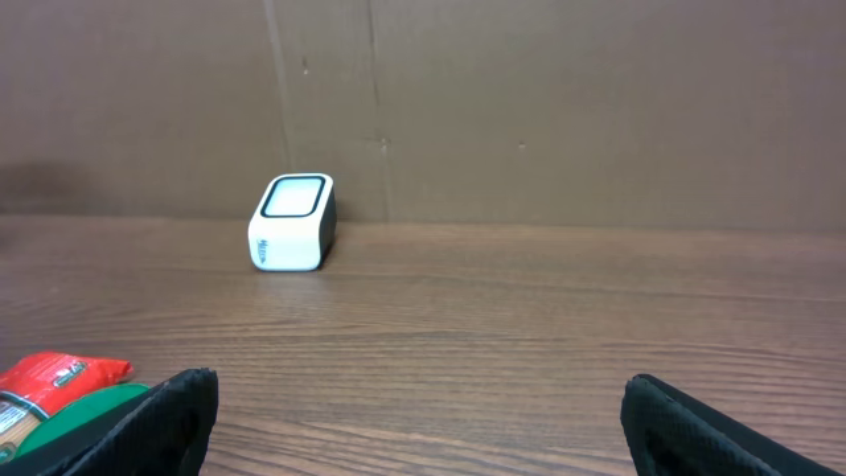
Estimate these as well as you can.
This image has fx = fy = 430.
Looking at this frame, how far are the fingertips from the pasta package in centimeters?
~36.5cm

